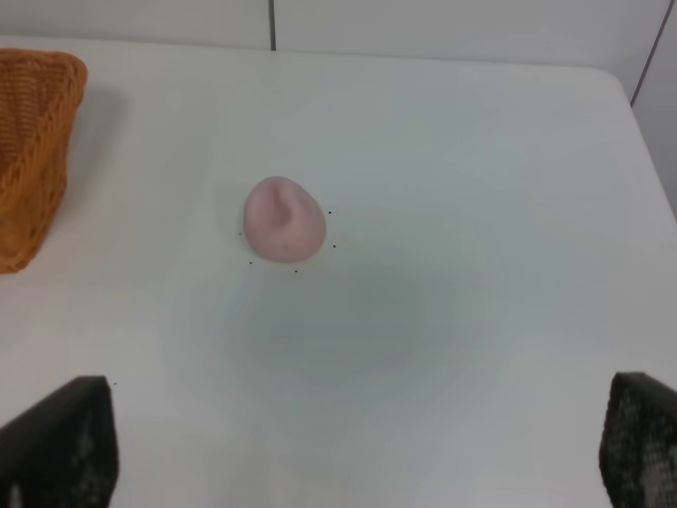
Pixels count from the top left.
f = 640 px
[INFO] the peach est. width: 3 inches
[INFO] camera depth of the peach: 19 inches
